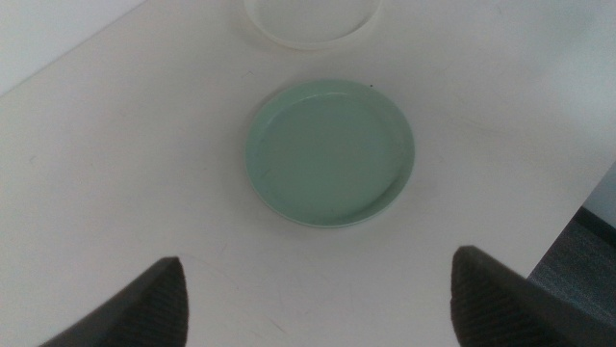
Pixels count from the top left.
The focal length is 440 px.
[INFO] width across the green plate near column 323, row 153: 190 mm
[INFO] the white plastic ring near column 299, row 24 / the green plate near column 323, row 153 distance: 226 mm
